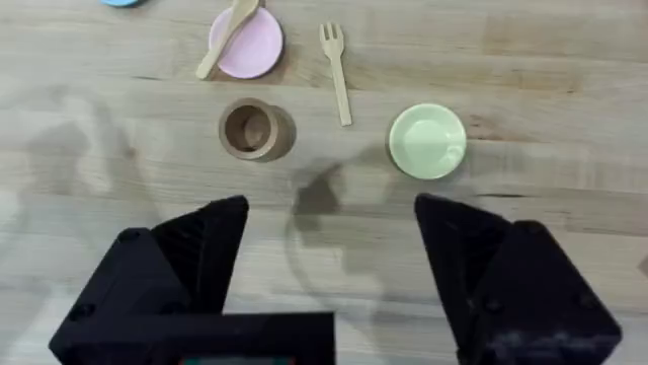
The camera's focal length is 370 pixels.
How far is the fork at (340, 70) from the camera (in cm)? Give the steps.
Actual size: about 9.6 cm
Opposite edges: (328, 23), (350, 109)
Apparent size = sqrt((350 - 328)^2 + (109 - 23)^2) = 89 px
Depth = focal length * actual size / apparent size = 370 * 9.6 / 89 = 39.9 cm
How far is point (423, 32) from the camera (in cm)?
39.8
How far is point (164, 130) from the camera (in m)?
0.409
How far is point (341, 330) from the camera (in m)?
0.400
